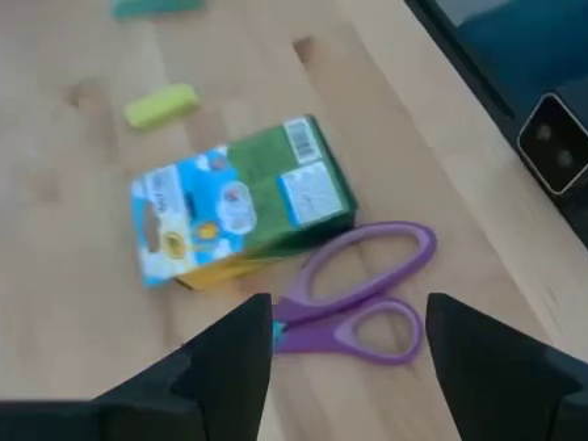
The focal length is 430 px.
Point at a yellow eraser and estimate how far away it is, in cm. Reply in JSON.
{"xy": [173, 100], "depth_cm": 30.2}
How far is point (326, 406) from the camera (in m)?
0.21
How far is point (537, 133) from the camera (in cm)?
22.7
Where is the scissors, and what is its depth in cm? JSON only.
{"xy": [316, 323], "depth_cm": 22.0}
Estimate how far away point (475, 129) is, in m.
0.27
